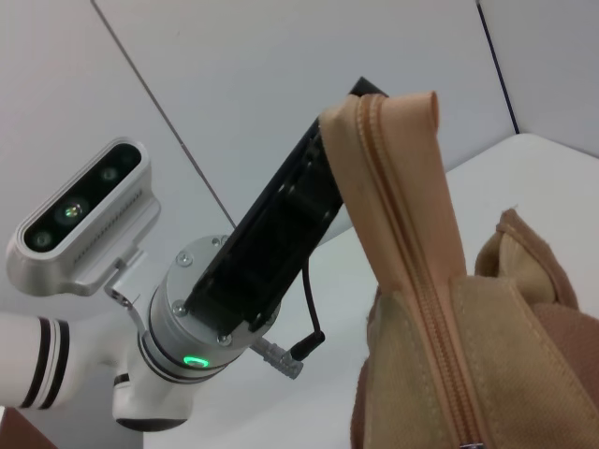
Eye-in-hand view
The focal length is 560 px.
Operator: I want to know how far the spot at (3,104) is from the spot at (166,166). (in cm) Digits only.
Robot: 18.4
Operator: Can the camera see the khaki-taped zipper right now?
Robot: yes
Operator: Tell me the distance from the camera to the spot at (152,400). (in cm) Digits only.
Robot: 32.1
